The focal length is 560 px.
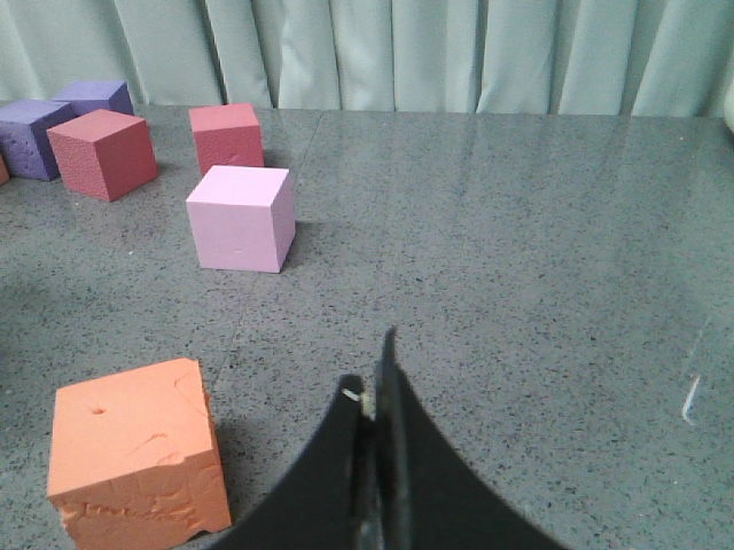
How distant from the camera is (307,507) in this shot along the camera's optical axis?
2.76 inches

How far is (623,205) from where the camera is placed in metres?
0.52

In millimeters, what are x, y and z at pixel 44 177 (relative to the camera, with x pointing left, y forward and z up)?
(312, 558, 83)

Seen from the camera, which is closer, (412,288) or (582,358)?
(582,358)

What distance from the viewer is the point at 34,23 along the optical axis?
2.299 feet

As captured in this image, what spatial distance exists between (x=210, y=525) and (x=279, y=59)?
58.1 cm

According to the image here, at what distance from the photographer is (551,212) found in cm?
50.9

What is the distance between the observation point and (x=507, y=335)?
0.38 metres

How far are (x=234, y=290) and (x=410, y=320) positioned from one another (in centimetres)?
13.2

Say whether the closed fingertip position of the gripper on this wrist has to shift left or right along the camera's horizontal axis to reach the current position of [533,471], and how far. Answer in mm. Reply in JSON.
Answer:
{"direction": "right", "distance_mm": 85}

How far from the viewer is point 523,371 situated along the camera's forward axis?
0.35 metres

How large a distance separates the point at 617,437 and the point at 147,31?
0.66 meters

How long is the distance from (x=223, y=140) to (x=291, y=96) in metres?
0.23

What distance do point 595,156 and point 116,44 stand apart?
585 mm

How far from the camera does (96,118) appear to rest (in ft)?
1.75

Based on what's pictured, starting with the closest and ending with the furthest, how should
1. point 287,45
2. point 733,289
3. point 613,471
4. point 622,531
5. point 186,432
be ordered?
point 186,432 → point 622,531 → point 613,471 → point 733,289 → point 287,45

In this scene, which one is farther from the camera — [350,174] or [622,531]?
[350,174]

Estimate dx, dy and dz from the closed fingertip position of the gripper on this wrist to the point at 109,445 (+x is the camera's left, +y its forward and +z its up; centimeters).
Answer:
(10.9, 12.1, -4.4)

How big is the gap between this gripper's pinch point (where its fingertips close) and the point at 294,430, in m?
0.21

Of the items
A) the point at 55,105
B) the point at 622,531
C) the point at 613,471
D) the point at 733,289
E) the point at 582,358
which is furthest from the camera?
the point at 55,105

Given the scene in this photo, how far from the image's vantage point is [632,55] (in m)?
0.67

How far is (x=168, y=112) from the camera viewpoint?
28.15 inches

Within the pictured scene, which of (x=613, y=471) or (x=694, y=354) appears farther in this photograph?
(x=694, y=354)

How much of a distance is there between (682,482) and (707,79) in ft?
1.86

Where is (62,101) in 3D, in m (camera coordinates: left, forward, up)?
(0.303, 0.574, 0.162)

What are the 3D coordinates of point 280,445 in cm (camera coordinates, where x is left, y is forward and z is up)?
(4.5, 30.6, -9.9)

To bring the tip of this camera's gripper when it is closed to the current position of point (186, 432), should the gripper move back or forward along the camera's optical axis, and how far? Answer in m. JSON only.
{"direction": "forward", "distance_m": 0.126}
